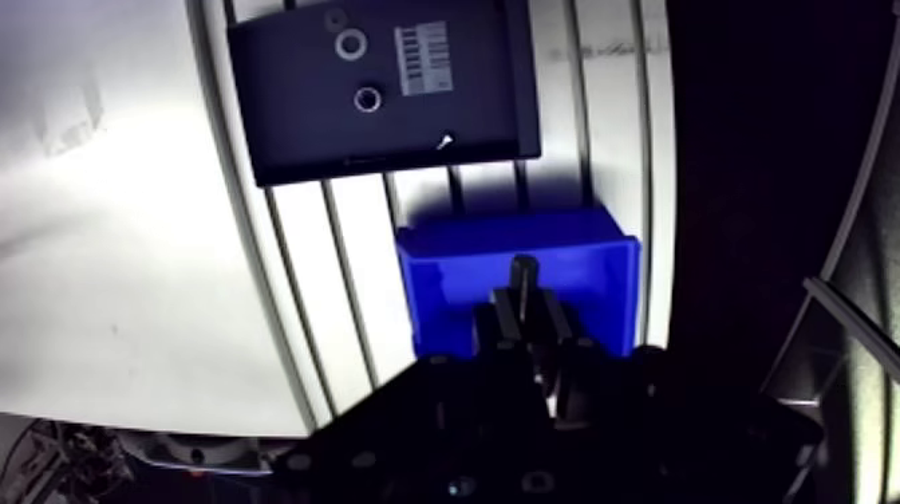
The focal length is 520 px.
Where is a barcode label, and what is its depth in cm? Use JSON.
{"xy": [423, 56], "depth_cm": 34.1}
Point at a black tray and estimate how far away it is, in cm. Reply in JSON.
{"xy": [295, 126], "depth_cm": 37.1}
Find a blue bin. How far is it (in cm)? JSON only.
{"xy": [454, 282], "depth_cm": 41.9}
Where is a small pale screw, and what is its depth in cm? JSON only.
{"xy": [446, 138], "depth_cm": 35.8}
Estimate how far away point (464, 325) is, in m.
0.421
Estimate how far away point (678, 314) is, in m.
1.424
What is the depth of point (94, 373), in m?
0.493
